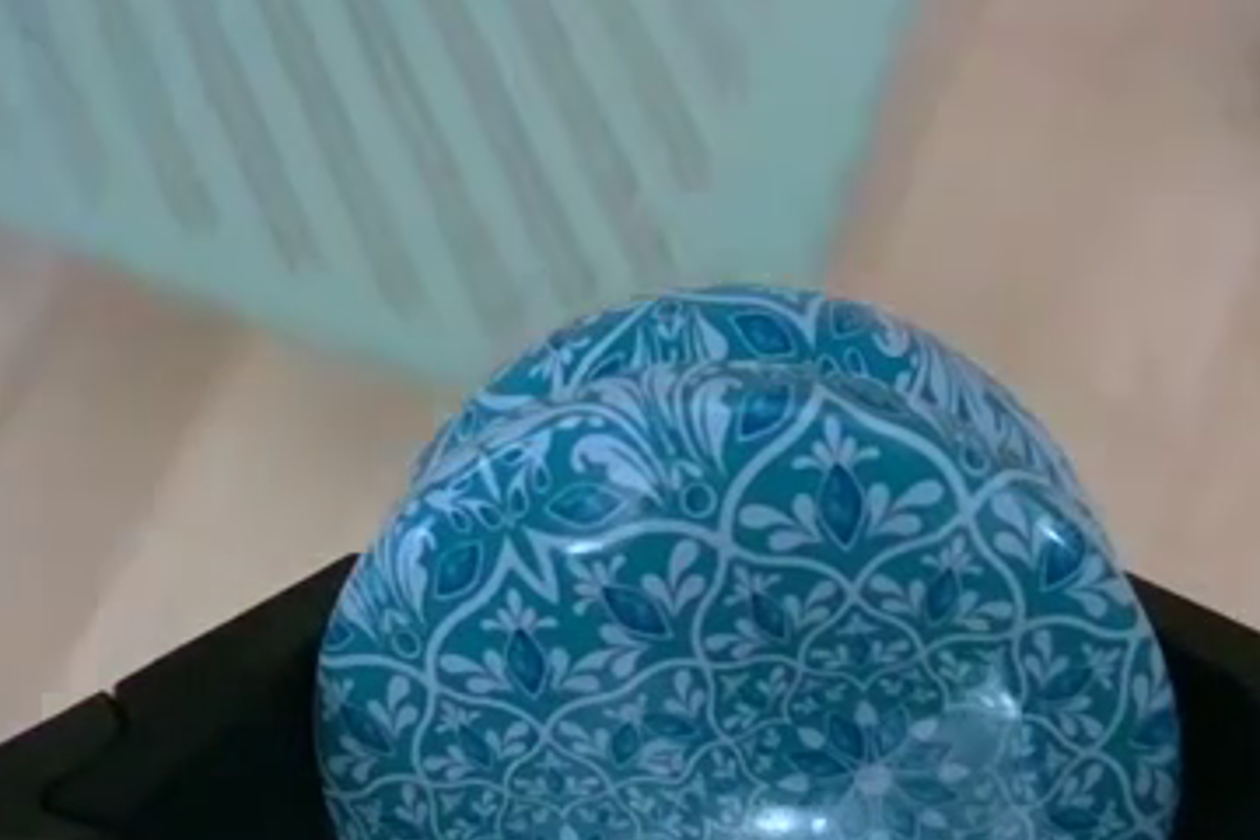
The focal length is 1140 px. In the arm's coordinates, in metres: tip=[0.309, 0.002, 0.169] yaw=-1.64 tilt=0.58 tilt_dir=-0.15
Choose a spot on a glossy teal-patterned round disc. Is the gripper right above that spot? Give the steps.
Glossy teal-patterned round disc: pixel (747, 659)
Going straight down, the gripper lands at: (717, 607)
Offset right in the image ≈ -0.004 m
Offset up in the image ≈ -0.005 m
Image right, in the arm's axes = (cos(yaw), sin(yaw)) = (cos(-1.64), sin(-1.64)) = (-0.069, -0.998)
Image up, in the arm's axes = (-sin(yaw), cos(yaw)) = (0.998, -0.069)
Move = offset right · image right + offset up · image up = -0.004 · (-0.069, -0.998) + (-0.005) · (0.998, -0.069) = (-0.005, 0.004) m
New position = tip + move = (0.309, 0.002) + (-0.005, 0.004) = (0.304, 0.006) m
Distance to move = √((-0.005)² + 0.004²) = 0.006 m
Lined up (within 0.02 m)? 0.006 < 0.02, so yes
